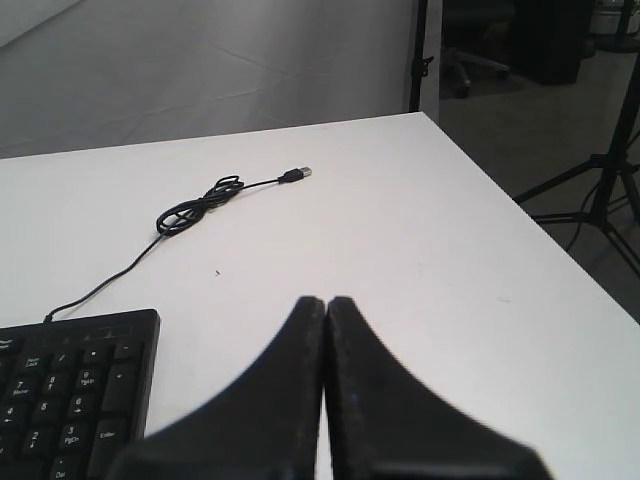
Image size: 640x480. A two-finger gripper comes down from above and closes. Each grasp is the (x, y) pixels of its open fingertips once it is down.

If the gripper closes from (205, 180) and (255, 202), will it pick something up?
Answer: Yes

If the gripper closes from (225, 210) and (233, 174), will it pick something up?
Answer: No

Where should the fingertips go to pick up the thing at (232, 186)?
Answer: [[178, 202], [228, 216]]

